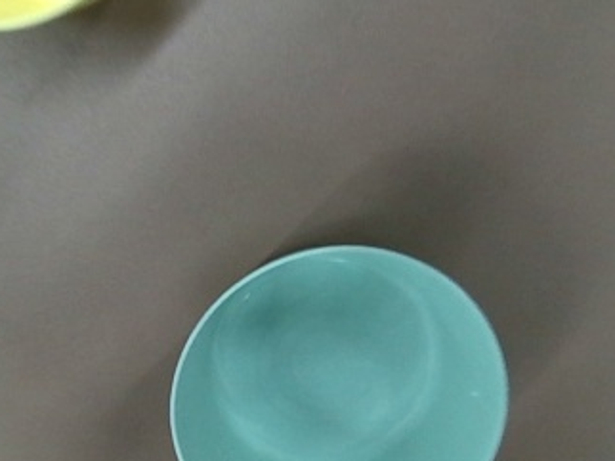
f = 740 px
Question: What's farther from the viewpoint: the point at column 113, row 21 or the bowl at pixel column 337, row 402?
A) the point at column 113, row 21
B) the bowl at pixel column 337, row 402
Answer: B) the bowl at pixel column 337, row 402

